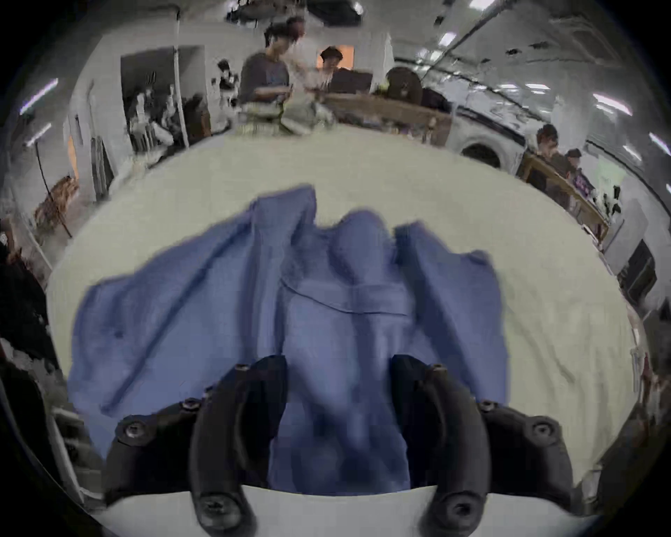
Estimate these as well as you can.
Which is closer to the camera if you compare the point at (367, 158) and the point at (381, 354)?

the point at (381, 354)

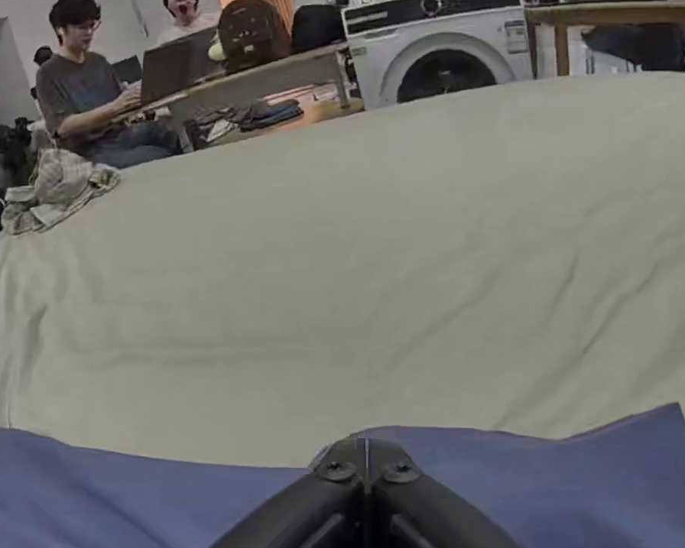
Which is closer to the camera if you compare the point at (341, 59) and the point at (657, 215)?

the point at (657, 215)

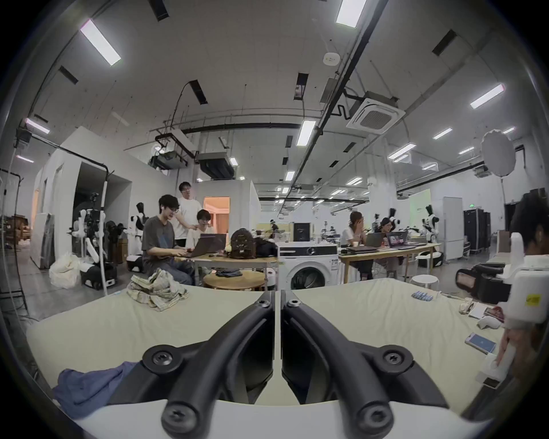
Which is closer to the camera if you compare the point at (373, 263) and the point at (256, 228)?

the point at (373, 263)

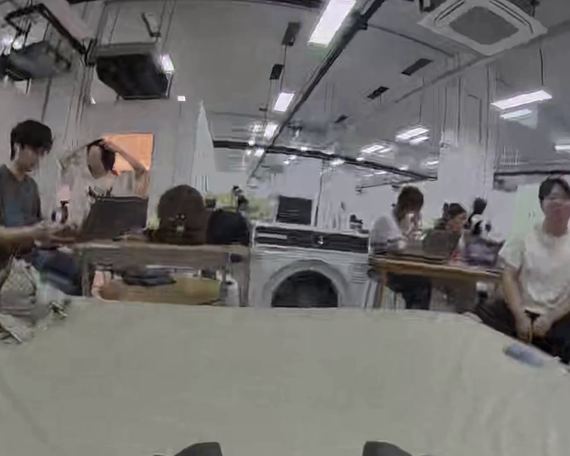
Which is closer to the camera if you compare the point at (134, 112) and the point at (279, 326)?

the point at (279, 326)

